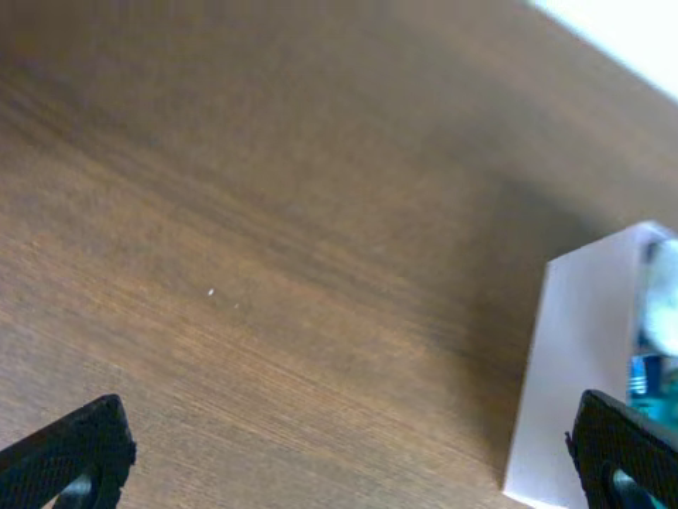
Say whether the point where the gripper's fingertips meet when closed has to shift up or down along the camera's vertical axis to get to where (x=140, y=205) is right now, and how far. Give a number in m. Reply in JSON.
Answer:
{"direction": "up", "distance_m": 0.065}

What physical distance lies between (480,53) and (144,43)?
30.4 cm

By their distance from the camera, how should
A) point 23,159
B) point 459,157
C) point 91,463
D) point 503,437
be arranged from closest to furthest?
point 91,463, point 23,159, point 503,437, point 459,157

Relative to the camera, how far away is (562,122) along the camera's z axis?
44.9cm

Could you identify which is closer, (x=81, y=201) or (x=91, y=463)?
(x=91, y=463)

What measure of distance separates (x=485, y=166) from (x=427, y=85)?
0.293 ft

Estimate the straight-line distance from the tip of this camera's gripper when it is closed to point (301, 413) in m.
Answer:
0.201

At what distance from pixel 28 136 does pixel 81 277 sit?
0.321 feet

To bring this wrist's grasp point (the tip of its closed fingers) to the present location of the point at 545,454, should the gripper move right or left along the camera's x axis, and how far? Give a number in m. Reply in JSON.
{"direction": "right", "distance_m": 0.129}

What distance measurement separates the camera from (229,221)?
1.018 feet

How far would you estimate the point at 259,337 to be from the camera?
0.957 ft

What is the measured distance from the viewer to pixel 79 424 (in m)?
0.081

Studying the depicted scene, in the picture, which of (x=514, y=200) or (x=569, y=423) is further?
(x=514, y=200)

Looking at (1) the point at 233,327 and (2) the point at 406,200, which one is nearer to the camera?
(1) the point at 233,327

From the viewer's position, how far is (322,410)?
0.946 ft

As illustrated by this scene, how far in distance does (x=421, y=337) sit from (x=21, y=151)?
283mm

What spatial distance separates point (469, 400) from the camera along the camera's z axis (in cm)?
32.0

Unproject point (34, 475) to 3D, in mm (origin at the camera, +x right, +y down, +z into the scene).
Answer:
(-45, 33, 69)

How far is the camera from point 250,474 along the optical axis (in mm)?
265

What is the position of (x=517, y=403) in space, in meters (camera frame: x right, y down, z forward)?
(0.131, 0.109, 0.330)

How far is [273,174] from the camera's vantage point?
33.2 centimetres

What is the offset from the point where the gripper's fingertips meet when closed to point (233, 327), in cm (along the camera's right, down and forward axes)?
(-6.8, 1.1, 19.4)

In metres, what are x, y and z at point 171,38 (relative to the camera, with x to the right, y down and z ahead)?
(-0.124, -0.160, 0.344)

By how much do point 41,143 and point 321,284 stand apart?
0.645ft

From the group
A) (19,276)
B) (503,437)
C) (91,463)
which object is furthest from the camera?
(503,437)

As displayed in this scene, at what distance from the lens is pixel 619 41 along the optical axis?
517 millimetres

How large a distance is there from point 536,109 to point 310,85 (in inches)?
9.06
